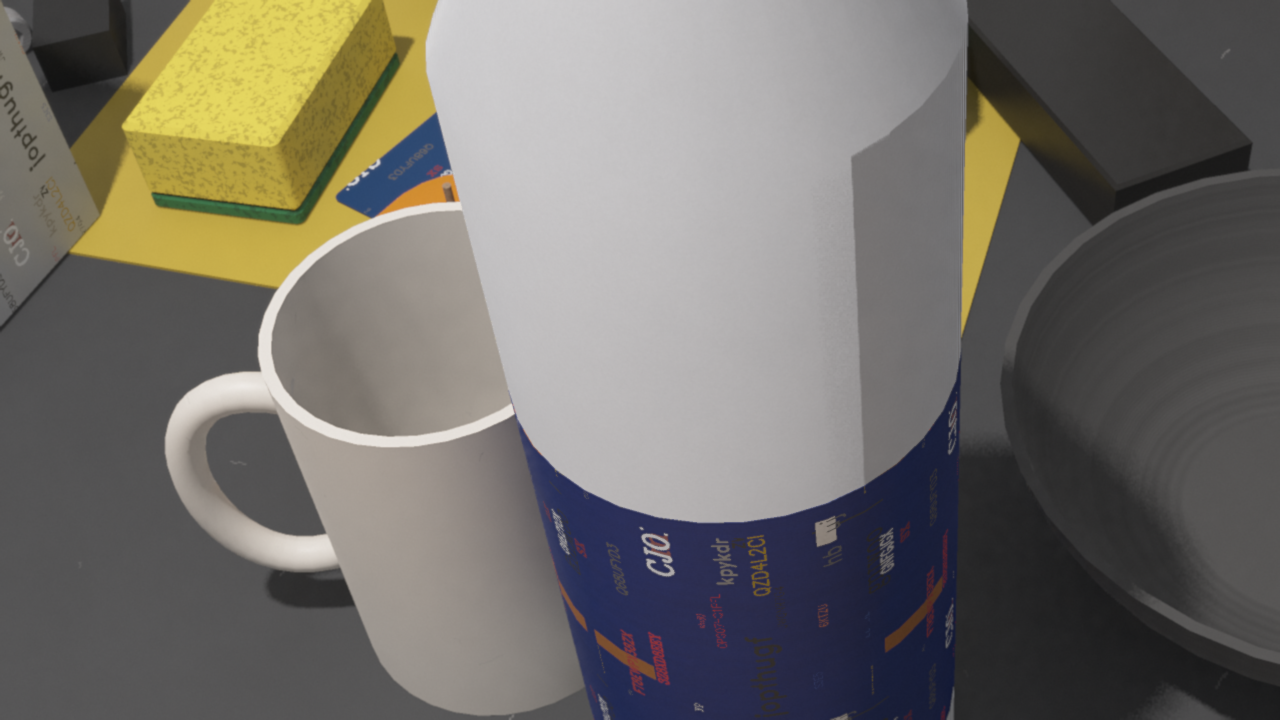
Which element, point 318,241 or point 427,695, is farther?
point 318,241

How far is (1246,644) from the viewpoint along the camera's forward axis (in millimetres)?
399

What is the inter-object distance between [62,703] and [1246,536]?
33.0cm

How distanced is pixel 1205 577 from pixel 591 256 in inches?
10.47

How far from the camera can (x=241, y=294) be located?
598 millimetres

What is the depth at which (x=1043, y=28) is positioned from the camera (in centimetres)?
60.2

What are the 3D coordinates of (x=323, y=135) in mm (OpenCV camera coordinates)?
(-112, -79, 621)

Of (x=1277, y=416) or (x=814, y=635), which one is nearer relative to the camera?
(x=814, y=635)

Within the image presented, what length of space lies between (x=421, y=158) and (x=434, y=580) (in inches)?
9.53

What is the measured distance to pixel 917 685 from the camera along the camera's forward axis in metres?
0.377

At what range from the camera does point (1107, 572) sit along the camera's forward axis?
41.7cm

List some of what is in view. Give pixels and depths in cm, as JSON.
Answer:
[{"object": "sponge", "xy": [262, 105], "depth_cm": 60.4}]

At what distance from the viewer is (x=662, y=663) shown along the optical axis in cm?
35.3

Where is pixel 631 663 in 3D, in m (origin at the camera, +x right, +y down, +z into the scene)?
(-0.002, 0.062, 0.360)

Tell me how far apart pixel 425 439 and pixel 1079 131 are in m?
0.271

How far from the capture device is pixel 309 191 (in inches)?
24.40

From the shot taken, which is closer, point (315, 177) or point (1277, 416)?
point (1277, 416)

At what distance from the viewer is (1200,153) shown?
1.807ft
